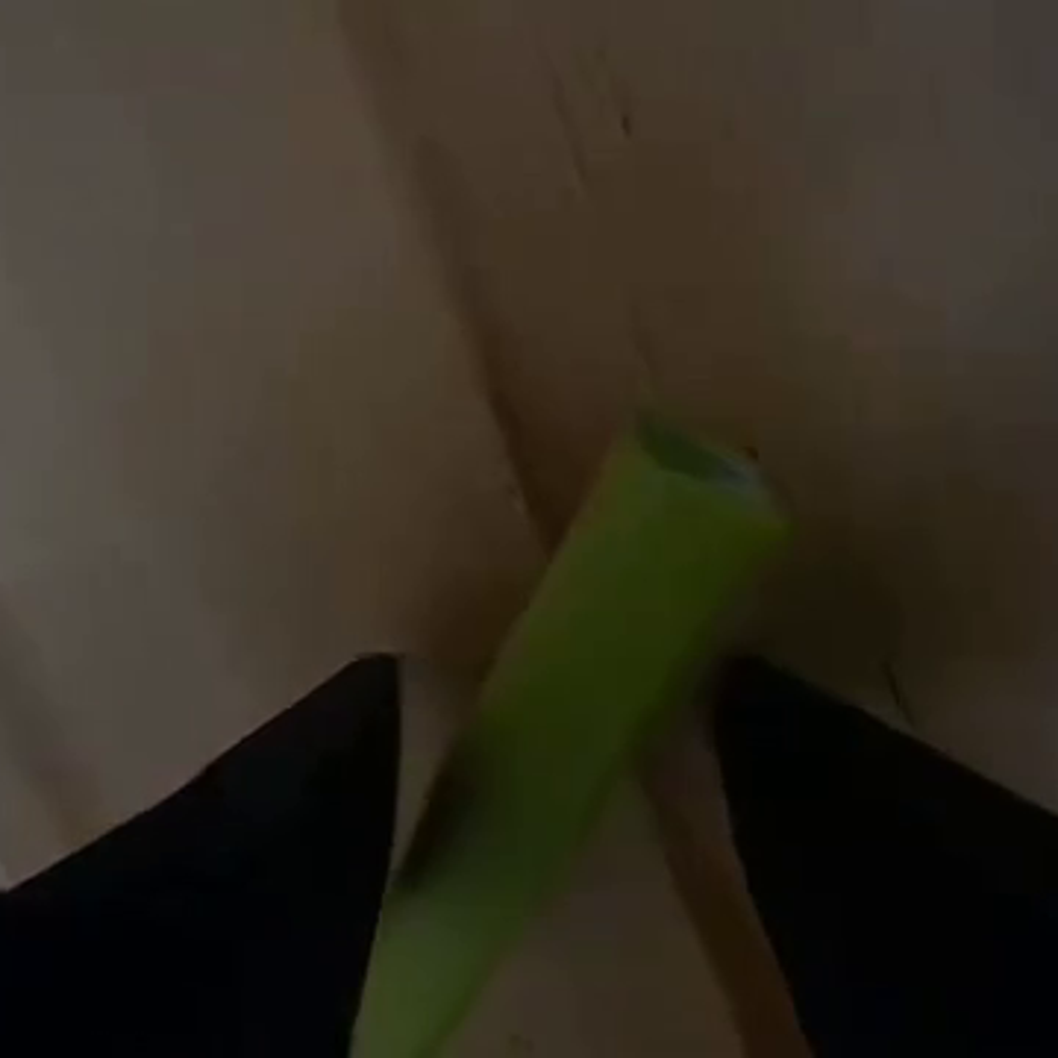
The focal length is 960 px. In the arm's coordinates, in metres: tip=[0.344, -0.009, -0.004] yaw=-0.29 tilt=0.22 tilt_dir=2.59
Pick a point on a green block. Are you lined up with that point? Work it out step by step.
Green block: at (583, 747)
Where the gripper would land: (570, 704)
Error right in the image ≈ 0.004 m
Error up in the image ≈ 0.004 m
Image right, in the arm's axes = (cos(yaw), sin(yaw)) = (cos(-0.29), sin(-0.29)) = (0.958, -0.286)
Image up, in the arm's axes = (-sin(yaw), cos(yaw)) = (0.286, 0.958)
Move = error right · image right + error up · image up = 0.004 · (0.958, -0.286) + 0.004 · (0.286, 0.958) = (0.005, 0.003) m
Goal = tip + move = (0.344, -0.009) + (0.005, 0.003) = (0.349, -0.006) m
Length of the move = √(0.005² + 0.003²) = 0.006 m
Lined up (within 0.02 m)? 0.006 < 0.02, so yes
